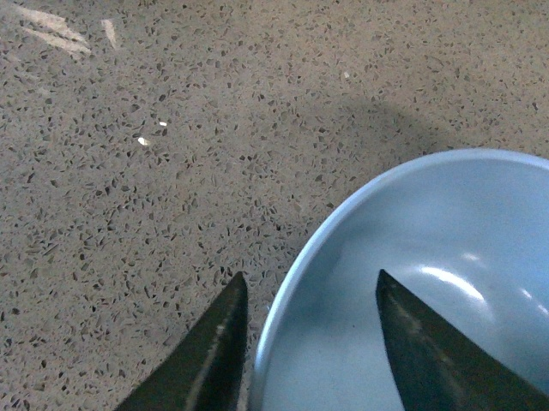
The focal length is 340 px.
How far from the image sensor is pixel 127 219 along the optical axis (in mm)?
123

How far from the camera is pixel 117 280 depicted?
11.9cm

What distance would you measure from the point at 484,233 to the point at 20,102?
0.574 ft

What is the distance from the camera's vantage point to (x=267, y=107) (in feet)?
0.47

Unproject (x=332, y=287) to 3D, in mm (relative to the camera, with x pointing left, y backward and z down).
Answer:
(-20, -116, 26)

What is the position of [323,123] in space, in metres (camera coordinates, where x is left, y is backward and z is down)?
(-0.021, -0.146, -0.037)

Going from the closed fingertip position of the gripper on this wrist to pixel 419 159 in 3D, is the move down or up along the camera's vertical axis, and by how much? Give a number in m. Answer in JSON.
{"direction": "up", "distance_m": 0.035}

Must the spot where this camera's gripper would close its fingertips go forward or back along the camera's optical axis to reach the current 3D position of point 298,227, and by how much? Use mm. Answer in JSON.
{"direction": "forward", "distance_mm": 33}

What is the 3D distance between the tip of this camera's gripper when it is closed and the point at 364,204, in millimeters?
30

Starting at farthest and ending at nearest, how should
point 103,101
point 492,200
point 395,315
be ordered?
point 103,101 > point 492,200 > point 395,315

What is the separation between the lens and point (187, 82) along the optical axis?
13.9 cm

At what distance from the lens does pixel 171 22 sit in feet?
0.47

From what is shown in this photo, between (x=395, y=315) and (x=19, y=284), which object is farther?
(x=19, y=284)

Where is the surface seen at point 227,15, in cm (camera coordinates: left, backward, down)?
(2.0, -14.9, -8.5)

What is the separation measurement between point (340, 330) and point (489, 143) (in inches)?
4.49

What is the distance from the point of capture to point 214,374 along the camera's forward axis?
0.07 meters

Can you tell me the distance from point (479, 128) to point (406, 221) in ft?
0.28

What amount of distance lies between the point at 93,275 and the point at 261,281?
5.9cm

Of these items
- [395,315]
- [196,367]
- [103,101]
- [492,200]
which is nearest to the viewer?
[196,367]

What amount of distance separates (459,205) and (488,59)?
107 mm

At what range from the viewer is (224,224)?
13.0 cm

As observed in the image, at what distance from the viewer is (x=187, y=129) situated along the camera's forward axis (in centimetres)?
13.4

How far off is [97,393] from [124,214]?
6.0cm

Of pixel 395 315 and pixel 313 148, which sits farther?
pixel 313 148

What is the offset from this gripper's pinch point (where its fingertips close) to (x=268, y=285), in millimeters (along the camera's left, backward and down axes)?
(11, -27, 7)

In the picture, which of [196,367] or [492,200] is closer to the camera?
[196,367]

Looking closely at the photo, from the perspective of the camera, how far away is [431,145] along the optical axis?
153mm
